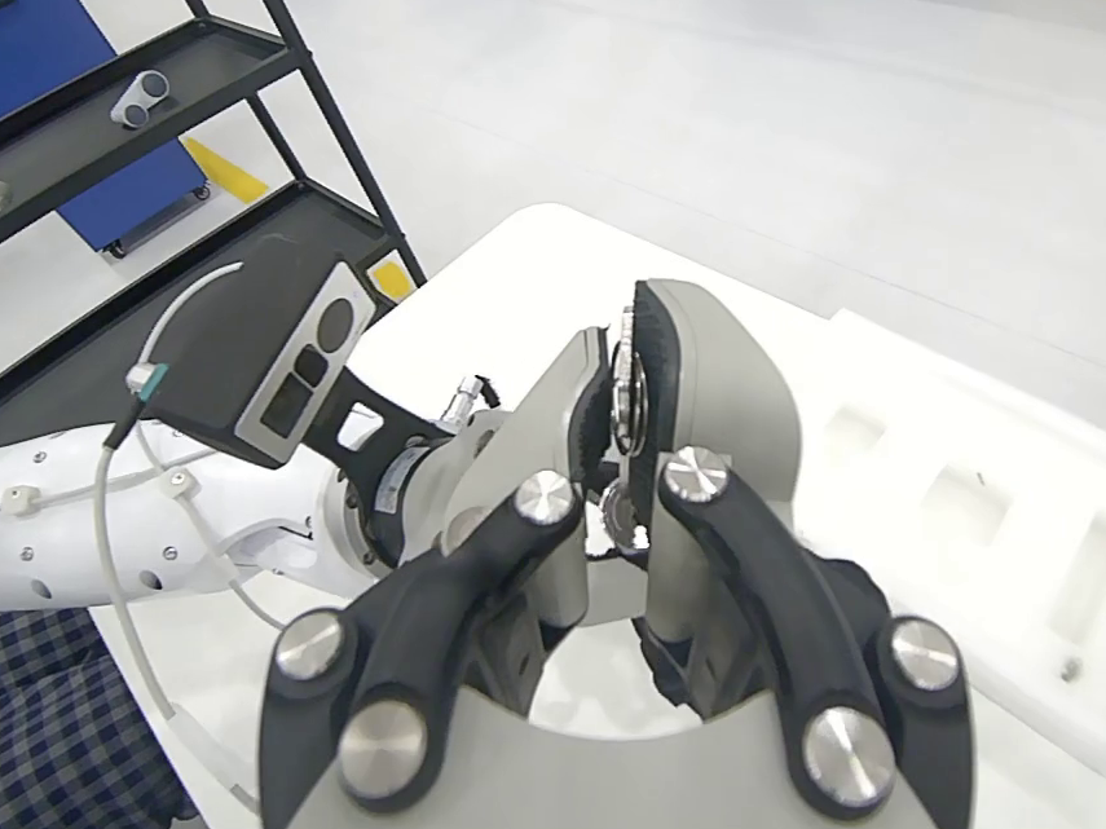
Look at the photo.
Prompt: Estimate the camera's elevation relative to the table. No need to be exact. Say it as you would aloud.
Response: forty-six centimetres

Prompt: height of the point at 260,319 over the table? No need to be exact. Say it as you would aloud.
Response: thirty-four centimetres

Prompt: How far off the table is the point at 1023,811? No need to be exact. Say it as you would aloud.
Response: zero centimetres

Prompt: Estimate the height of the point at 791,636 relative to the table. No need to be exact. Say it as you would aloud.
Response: thirty-nine centimetres

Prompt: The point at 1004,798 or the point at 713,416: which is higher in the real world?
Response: the point at 713,416

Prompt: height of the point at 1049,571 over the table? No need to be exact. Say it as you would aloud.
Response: three centimetres

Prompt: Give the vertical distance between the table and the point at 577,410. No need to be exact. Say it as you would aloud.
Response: thirty-eight centimetres

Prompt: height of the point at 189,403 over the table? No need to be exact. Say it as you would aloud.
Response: thirty-four centimetres

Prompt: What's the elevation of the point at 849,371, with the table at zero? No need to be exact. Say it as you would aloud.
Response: three centimetres

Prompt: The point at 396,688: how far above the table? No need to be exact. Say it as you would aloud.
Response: forty centimetres

